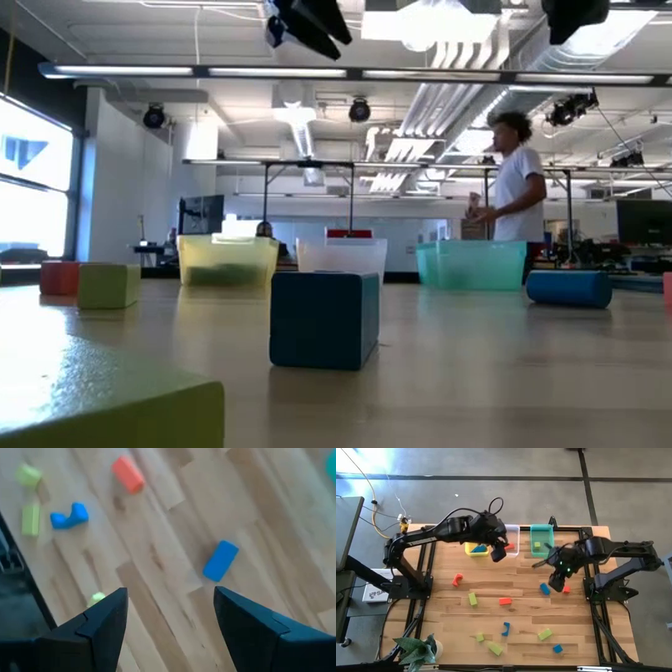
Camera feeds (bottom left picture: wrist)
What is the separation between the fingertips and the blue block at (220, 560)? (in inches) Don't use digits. Nine inches.
